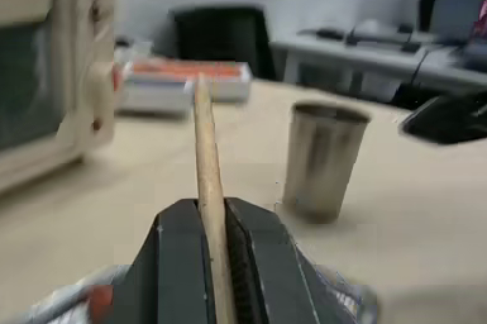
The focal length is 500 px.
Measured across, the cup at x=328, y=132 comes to 2.0 inches.
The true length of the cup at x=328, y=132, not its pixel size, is 3.8 inches.
